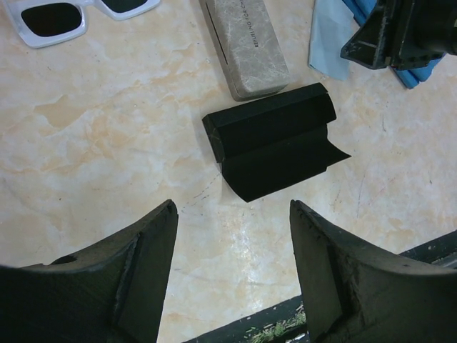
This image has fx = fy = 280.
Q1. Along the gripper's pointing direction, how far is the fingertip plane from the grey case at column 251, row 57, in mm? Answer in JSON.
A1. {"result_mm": 215}

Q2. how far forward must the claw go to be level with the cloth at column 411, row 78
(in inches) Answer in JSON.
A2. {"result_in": 12.4}

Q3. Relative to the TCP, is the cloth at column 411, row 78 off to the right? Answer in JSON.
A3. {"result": true}

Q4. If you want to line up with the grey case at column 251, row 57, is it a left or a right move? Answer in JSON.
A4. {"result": "right"}

